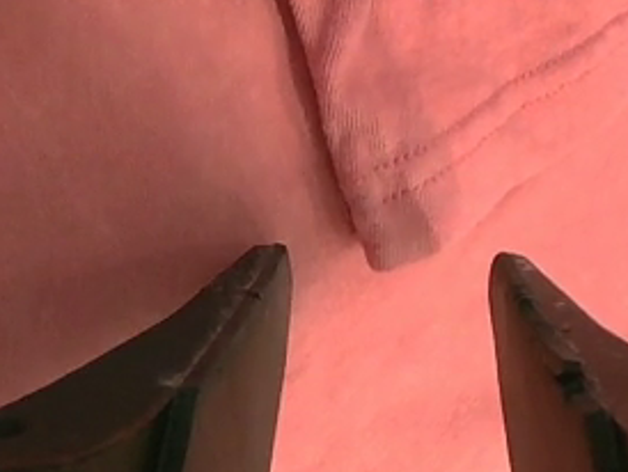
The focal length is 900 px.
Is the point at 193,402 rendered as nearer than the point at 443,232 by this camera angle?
Yes

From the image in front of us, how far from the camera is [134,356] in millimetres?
100

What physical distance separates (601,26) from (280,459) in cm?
11.2

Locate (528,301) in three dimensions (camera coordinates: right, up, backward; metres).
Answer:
(0.029, -0.009, -0.118)

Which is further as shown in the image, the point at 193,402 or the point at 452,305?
the point at 452,305

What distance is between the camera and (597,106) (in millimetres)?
194

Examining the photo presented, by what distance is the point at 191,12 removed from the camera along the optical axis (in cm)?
13.0

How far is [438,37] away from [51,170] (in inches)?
2.85

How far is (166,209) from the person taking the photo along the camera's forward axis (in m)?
0.139

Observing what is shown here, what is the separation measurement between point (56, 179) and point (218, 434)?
46 millimetres

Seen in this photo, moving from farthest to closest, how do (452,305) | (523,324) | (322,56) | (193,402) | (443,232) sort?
(452,305), (443,232), (322,56), (523,324), (193,402)

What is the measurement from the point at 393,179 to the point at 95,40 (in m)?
0.059

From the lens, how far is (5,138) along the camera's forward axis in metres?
0.121

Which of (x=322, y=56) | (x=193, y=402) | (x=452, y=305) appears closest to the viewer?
(x=193, y=402)

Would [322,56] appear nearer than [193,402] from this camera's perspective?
No

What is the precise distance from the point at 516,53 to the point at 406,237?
45 millimetres

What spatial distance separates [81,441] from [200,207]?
0.229ft

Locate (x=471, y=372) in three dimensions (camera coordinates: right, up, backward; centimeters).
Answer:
(3.5, -3.0, -19.8)

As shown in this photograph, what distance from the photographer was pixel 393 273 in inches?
6.81

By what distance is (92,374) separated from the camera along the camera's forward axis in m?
0.095

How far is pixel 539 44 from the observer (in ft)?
0.579

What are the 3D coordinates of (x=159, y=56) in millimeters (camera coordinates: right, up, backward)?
(-22, 26, -129)

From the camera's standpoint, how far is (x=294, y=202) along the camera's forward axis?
153 millimetres
